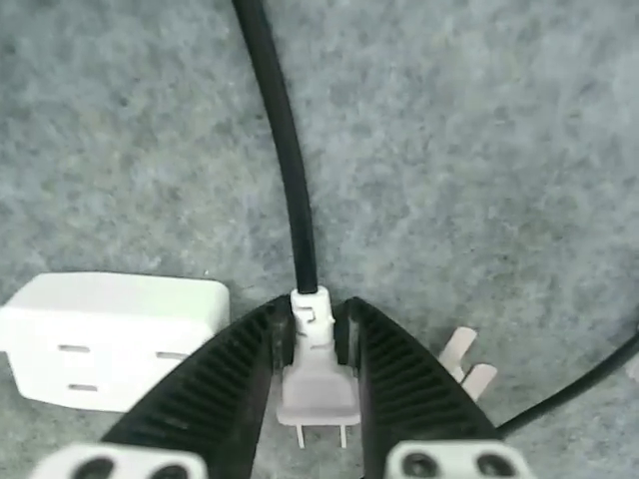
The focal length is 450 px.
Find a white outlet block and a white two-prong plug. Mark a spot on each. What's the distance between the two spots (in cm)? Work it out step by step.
White outlet block: at (111, 338), depth ~ 12.2 cm
White two-prong plug: at (317, 384), depth ~ 12.5 cm
Gap in the image plane ~ 5.7 cm
Depth gap = 12.5 - 12.2 = 0.3 cm
Straight-line distance = sqrt(gap in the image plane**2 + depth gap**2) = sqrt(5.7**2 + 0.3**2) = 5.7 cm
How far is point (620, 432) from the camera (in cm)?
15.8
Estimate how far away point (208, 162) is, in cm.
11.6
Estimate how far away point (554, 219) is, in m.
0.125
